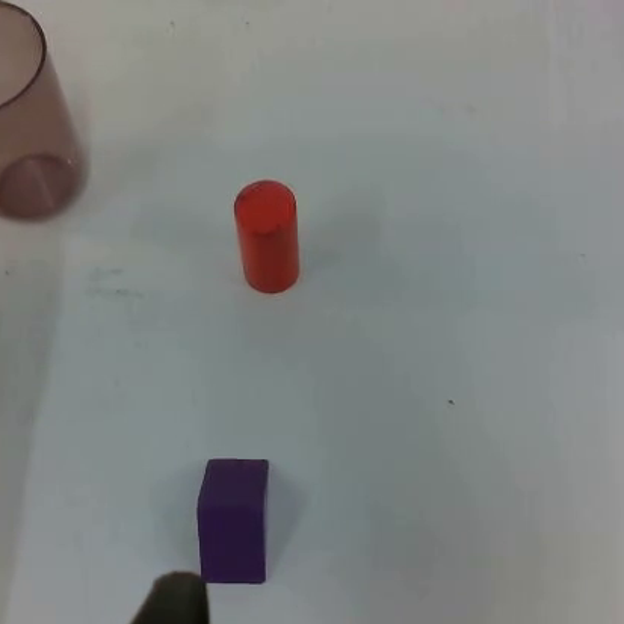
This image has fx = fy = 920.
the purple block_width (cm) = 2.8
the purple block len (cm) = 5.7
